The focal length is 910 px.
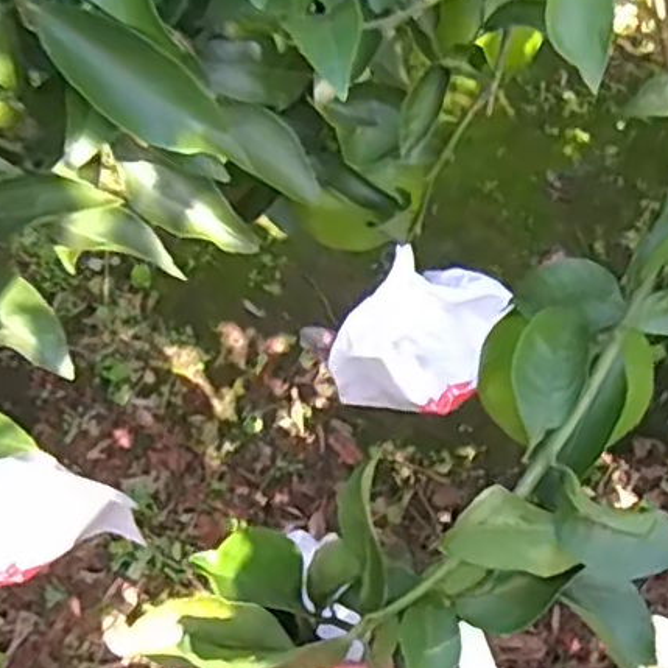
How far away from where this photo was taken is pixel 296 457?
4.340 feet

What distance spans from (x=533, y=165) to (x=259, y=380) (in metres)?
0.57

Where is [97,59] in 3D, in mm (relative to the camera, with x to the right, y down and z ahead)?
(-78, -90, 314)

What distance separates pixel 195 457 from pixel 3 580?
83.3 centimetres

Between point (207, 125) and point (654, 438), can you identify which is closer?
point (207, 125)

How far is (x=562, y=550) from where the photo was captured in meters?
0.32

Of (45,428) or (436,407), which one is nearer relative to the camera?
(436,407)

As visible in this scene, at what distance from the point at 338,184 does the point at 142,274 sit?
1.08m

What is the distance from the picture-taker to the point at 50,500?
517mm

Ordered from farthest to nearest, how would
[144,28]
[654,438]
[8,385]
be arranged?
[8,385], [654,438], [144,28]

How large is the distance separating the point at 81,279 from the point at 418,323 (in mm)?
1120

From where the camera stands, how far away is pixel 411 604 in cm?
34.9

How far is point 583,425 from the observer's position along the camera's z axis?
353 mm

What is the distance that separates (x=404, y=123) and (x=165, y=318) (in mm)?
1100

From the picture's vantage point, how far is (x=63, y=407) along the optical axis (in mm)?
1388

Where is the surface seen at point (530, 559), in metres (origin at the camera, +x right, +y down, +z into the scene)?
(0.070, 0.081, 0.316)

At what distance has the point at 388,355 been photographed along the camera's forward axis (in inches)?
19.36

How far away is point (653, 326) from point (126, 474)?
3.594 feet

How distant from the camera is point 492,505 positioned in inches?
12.97

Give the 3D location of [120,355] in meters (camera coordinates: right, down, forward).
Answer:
(-0.323, 0.035, 1.405)

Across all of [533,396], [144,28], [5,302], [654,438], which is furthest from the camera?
[654,438]

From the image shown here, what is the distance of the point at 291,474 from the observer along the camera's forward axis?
1.31 meters

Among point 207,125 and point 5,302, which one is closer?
point 207,125
